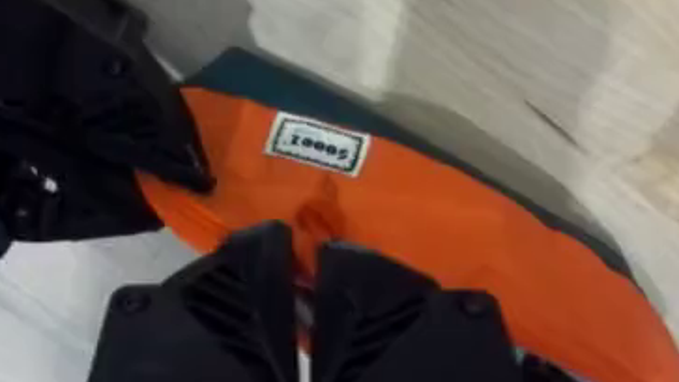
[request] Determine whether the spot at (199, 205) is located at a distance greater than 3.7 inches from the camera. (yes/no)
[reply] Yes.
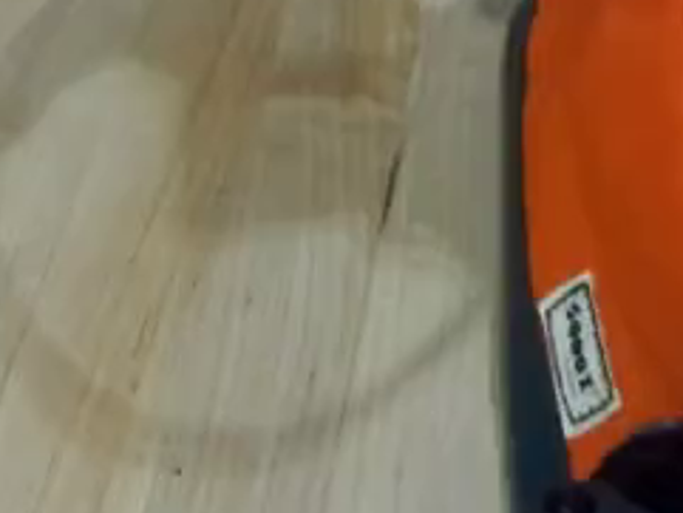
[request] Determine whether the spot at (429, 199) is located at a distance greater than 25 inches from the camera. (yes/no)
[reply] No.
